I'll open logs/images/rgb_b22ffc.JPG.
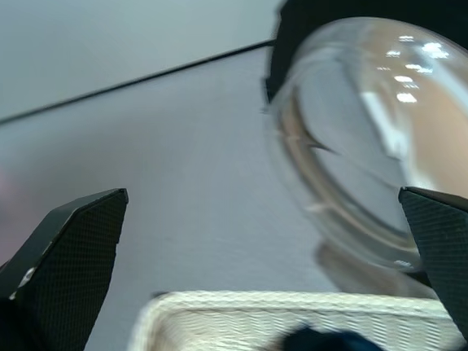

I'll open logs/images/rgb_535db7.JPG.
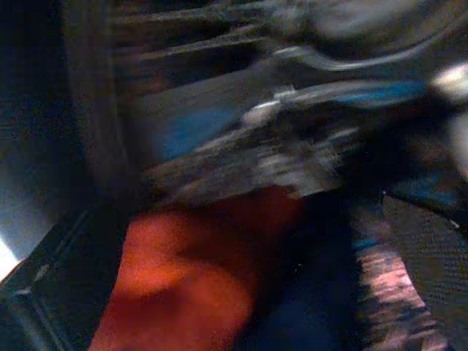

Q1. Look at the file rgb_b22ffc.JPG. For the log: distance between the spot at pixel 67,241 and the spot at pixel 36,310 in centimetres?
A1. About 1.6 cm

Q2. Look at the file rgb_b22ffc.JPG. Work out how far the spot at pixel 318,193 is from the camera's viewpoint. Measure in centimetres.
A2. About 39.3 cm

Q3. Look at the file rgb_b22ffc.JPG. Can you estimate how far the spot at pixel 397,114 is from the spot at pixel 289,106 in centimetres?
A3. About 13.6 cm

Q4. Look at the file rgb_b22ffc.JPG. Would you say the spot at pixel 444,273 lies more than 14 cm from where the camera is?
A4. No

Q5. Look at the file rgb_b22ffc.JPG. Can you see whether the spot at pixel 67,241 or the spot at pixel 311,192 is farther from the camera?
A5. The spot at pixel 311,192

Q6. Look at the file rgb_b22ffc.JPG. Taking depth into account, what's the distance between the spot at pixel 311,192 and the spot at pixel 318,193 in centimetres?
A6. About 0.9 cm

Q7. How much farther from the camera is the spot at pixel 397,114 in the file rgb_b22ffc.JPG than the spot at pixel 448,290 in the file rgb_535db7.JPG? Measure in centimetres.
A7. 19.8 cm

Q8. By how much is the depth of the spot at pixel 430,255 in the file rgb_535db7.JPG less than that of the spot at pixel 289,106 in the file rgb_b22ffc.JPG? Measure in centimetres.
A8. 30.2 cm

